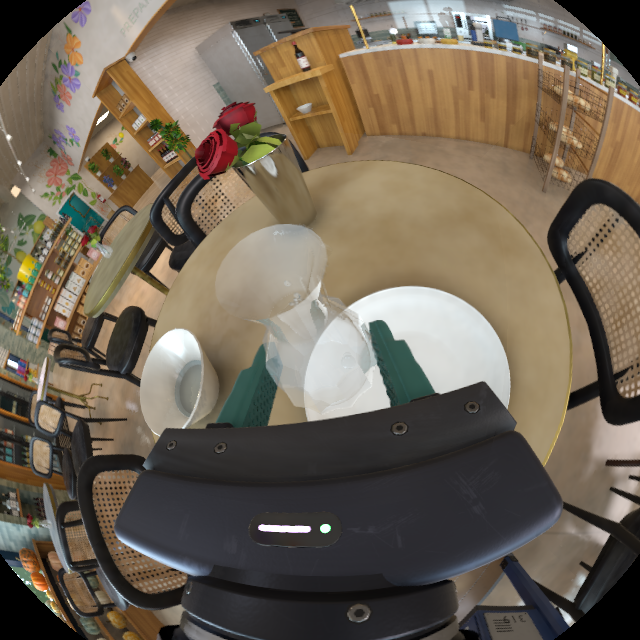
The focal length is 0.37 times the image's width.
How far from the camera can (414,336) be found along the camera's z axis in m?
0.227

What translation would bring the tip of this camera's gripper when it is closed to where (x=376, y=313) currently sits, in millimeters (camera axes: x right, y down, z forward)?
(57, -23, 94)

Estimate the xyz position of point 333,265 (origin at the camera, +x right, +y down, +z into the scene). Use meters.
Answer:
(0.018, -0.071, 0.307)

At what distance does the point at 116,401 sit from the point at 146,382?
7.183 ft

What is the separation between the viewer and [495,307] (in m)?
0.210

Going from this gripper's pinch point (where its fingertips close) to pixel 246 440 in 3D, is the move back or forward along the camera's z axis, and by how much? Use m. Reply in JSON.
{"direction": "back", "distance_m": 0.091}

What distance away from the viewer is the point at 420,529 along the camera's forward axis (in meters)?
0.028

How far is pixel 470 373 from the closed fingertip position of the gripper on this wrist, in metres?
0.148

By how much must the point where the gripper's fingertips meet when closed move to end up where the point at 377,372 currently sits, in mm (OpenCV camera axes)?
(54, 35, 74)

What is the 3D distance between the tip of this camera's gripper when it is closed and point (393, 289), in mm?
126

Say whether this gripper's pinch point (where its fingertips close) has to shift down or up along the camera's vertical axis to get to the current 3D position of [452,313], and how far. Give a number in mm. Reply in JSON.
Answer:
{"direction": "up", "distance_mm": 23}

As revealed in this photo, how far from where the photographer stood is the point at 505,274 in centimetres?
21.8

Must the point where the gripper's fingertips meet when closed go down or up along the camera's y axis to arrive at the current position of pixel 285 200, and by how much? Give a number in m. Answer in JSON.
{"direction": "up", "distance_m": 0.181}

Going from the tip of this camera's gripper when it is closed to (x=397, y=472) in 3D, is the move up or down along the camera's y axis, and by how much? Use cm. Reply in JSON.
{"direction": "down", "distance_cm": 1.6}

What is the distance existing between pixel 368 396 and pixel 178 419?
9.79 inches

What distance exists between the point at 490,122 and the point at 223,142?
226.2 centimetres

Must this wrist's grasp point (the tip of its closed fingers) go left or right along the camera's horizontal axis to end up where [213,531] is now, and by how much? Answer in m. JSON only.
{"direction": "left", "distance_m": 0.025}

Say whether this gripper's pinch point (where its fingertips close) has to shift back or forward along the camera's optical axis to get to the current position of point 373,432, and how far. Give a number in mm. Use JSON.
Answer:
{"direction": "back", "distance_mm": 97}

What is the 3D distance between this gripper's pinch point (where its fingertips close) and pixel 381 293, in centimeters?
12.0

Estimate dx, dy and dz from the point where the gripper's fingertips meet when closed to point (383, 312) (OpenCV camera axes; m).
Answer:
(0.064, -0.024, 0.092)
